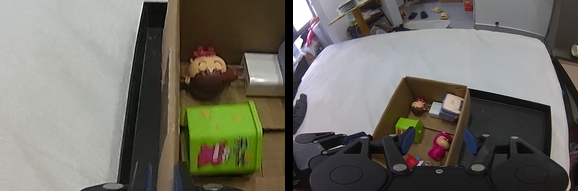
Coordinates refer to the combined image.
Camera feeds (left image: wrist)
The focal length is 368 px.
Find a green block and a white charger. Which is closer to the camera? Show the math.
Green block: at (224, 138), depth ≈ 24.4 cm
White charger: at (263, 74), depth ≈ 29.7 cm
Depths: 24.4 < 29.7
Answer: green block
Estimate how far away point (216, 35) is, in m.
0.302
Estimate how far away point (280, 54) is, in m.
0.303
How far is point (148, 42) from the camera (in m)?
0.354
